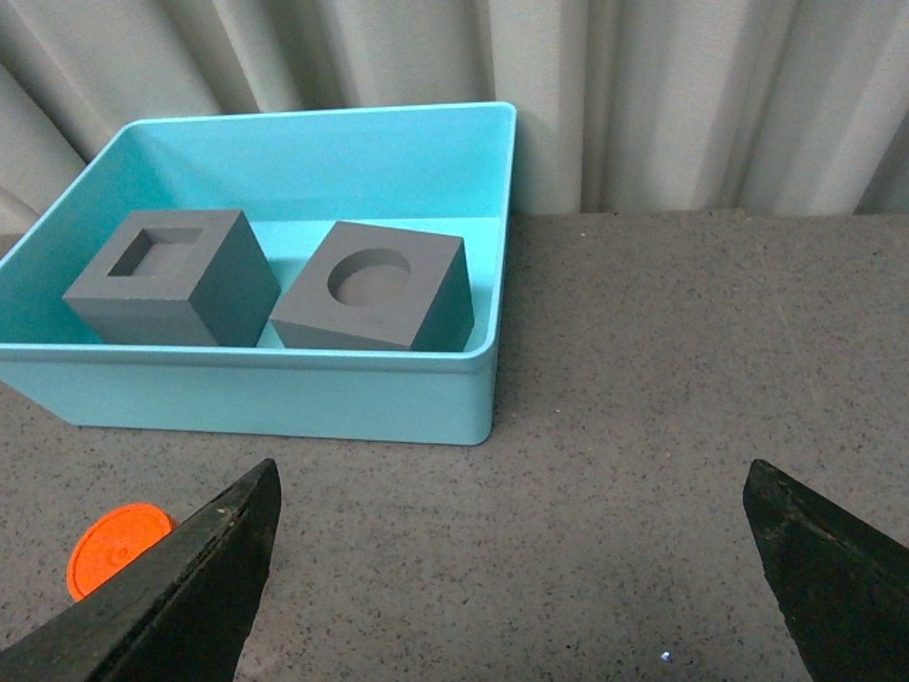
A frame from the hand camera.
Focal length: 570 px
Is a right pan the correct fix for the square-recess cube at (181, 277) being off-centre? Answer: no
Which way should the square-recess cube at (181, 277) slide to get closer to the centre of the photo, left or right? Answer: right
